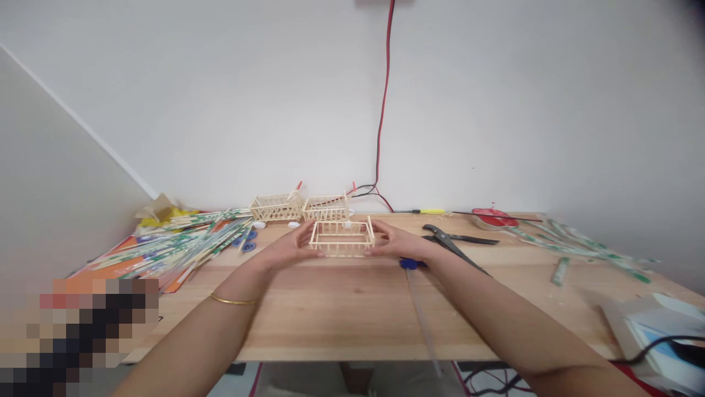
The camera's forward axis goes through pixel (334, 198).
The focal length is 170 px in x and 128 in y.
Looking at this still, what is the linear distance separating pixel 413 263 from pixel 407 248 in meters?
0.090

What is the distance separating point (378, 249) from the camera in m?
0.320

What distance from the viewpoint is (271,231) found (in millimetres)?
493

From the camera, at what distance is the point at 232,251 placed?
1.366 feet

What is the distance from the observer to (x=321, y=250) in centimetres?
34.2

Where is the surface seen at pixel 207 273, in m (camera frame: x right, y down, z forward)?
(-0.267, 0.208, 0.367)

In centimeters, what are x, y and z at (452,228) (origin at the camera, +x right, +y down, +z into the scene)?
(32.3, 10.9, 47.9)

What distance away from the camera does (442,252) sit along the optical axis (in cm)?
29.4

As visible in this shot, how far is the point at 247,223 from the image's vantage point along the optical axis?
0.485 metres

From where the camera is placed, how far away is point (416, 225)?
495mm

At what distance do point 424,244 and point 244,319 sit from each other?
32.3 centimetres

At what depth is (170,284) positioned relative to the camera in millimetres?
332

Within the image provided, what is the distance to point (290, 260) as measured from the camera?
1.027 feet

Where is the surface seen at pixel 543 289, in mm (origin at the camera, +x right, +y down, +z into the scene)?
(394, 226, 328)

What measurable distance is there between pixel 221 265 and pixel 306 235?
20.4cm
